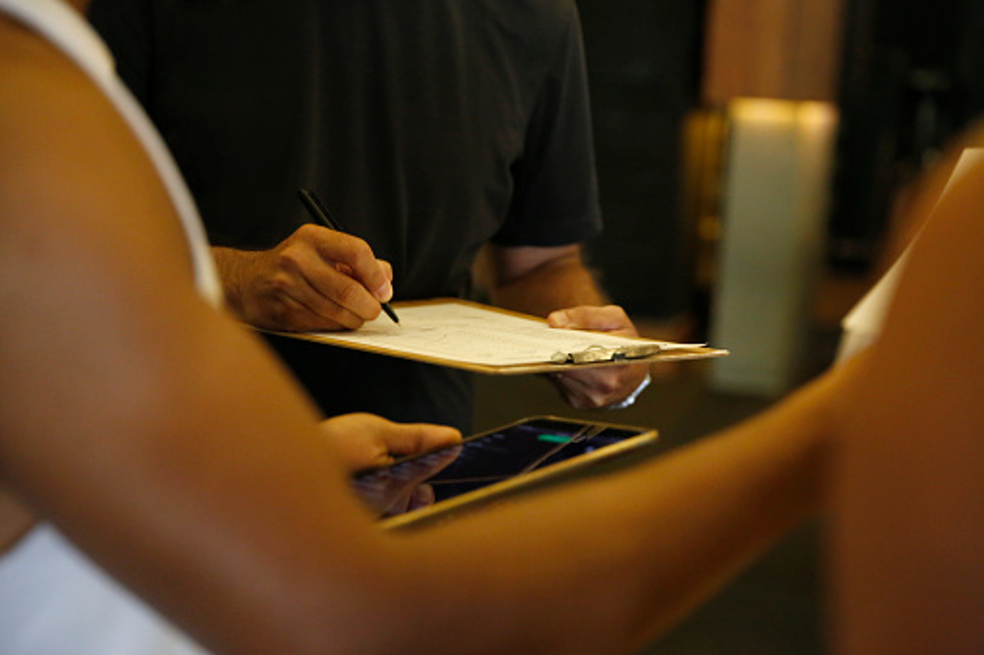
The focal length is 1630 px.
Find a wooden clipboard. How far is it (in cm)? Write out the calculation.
Position in the image: (493, 341)
Edges: (273, 333), (725, 352)
Apparent span = sqrt((725 - 273)^2 + (352 - 333)^2) = 452 px
Physical span ≈ 32.0 cm
Depth = focal length * physical span / apparent span = 1630 * 32.0 / 452 = 115.4 cm
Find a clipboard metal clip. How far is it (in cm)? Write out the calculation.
Position in the image: (606, 354)
Edges: (551, 358), (658, 350)
Apparent span = sqrt((658 - 551)^2 + (358 - 350)^2) = 107 px
Physical span ≈ 7.1 cm
Depth = focal length * physical span / apparent span = 1630 * 7.1 / 107 = 108.2 cm
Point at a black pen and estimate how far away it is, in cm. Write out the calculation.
Position in the image: (335, 227)
Edges: (304, 190), (399, 323)
Apparent span = sqrt((399 - 304)^2 + (323 - 190)^2) = 163 px
Physical span ≈ 12.1 cm
Depth = focal length * physical span / apparent span = 1630 * 12.1 / 163 = 121.0 cm
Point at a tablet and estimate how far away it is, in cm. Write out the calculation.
Position in the image: (495, 466)
Edges: (364, 497), (654, 431)
Apparent span = sqrt((654 - 364)^2 + (497 - 431)^2) = 297 px
Physical span ≈ 18.5 cm
Depth = focal length * physical span / apparent span = 1630 * 18.5 / 297 = 101.5 cm
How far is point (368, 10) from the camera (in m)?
1.301
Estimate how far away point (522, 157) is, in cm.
143.5
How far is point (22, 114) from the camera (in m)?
0.732
